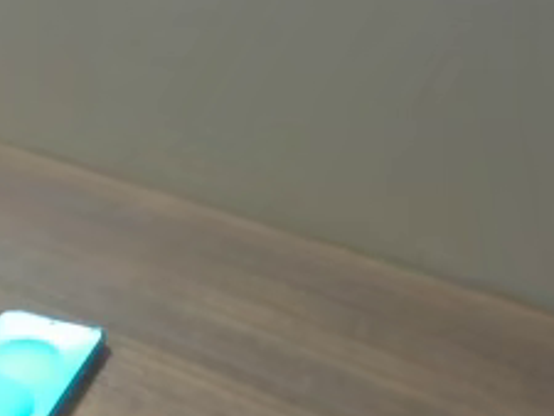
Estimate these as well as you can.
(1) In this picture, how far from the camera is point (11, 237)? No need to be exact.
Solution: Roughly 582 millimetres.
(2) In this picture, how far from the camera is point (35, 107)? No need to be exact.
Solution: Roughly 748 millimetres.
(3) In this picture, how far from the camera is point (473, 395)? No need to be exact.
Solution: Roughly 492 millimetres.
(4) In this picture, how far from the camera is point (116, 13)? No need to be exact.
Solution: Roughly 686 millimetres.
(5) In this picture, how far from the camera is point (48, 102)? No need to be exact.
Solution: Roughly 741 millimetres.
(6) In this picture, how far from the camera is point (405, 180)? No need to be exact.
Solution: Roughly 635 millimetres.
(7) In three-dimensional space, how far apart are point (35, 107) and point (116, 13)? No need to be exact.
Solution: Roughly 133 millimetres.
